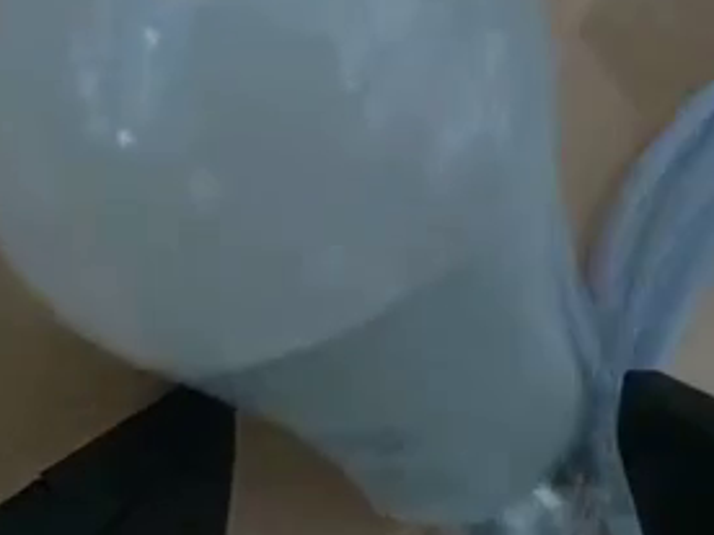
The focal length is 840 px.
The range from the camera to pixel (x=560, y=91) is 14.7 centimetres.
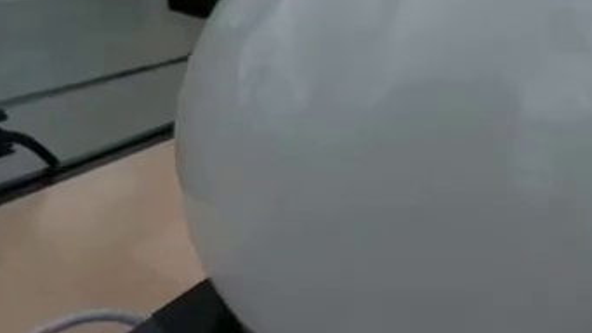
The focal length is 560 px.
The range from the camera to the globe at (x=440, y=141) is 4.9 centimetres.
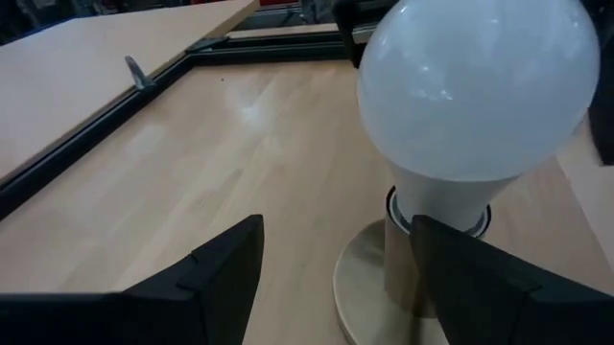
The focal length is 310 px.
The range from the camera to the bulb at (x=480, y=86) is 7.3 centimetres.
